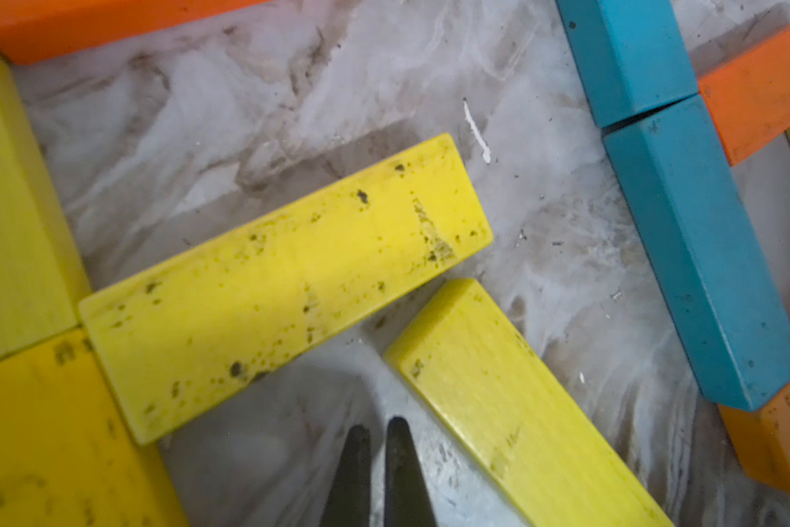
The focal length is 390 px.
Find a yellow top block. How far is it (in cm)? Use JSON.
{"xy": [461, 355], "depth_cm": 9.4}
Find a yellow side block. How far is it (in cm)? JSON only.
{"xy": [197, 326], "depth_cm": 7.8}
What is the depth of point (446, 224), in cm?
9.6
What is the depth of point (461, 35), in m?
0.12
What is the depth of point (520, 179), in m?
0.12
